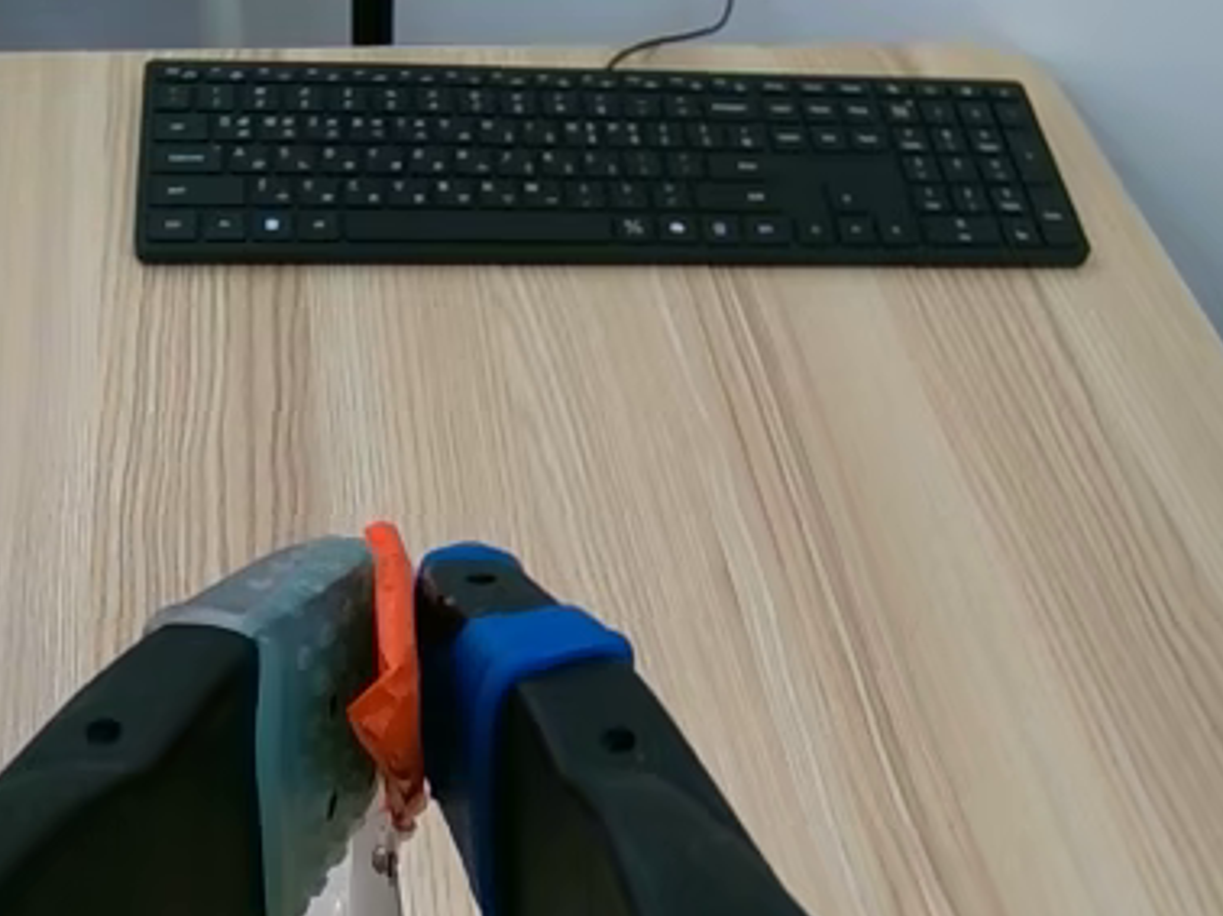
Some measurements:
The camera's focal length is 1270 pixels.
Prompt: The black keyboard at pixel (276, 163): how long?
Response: 41.0 cm

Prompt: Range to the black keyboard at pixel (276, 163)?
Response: 53.2 cm

